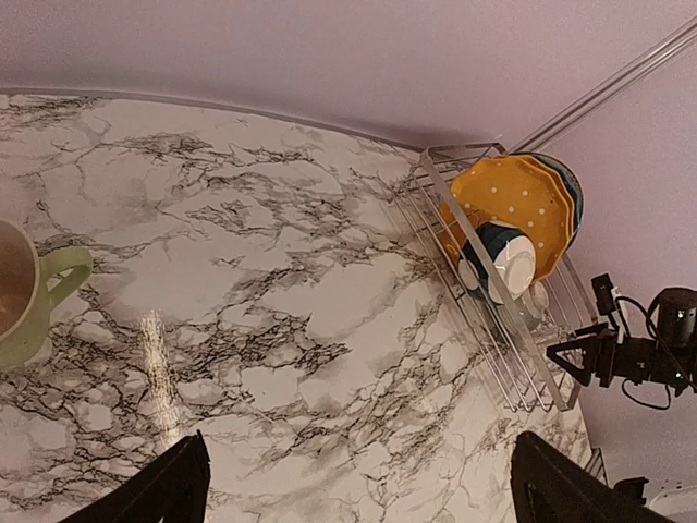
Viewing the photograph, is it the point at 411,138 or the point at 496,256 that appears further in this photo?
the point at 411,138

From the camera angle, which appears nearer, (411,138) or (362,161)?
(362,161)

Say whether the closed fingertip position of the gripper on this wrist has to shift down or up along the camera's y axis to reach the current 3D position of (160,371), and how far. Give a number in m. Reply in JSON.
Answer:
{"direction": "down", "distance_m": 0.030}

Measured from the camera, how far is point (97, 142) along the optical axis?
0.986 feet

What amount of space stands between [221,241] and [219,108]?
0.19 m

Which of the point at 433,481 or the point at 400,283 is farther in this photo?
the point at 400,283

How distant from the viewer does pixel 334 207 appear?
0.46m

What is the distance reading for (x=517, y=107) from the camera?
2.102 feet

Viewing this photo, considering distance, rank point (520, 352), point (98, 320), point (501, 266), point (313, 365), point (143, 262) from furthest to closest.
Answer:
1. point (520, 352)
2. point (501, 266)
3. point (313, 365)
4. point (143, 262)
5. point (98, 320)

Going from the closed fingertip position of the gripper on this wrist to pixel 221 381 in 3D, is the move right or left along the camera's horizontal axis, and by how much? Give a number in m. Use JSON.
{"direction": "left", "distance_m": 0.116}

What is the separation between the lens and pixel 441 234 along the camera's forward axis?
0.54m

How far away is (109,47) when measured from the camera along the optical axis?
0.29 meters

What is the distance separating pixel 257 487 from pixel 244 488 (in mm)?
12

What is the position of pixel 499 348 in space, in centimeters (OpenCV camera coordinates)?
(23.2, 12.8, 55.3)

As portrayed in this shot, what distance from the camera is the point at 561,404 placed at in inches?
15.96

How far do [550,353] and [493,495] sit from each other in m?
0.21

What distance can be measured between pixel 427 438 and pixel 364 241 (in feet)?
0.84

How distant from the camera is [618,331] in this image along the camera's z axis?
1.327ft

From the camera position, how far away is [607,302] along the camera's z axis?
40.9 cm

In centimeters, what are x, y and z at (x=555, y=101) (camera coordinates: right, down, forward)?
(42.6, -35.4, 64.8)

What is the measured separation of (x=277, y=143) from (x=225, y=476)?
38.6 cm

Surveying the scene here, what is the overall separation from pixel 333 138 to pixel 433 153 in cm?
15.8

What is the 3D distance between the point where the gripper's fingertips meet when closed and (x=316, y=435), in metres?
0.25

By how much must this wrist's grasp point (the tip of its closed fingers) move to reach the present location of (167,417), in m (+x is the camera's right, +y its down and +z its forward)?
(-0.151, 0.066, 0.158)

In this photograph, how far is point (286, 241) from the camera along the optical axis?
0.40 metres

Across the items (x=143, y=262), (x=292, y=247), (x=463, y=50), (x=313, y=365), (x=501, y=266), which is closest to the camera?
(x=143, y=262)

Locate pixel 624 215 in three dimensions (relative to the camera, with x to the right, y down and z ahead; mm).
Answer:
(571, -113, 632)
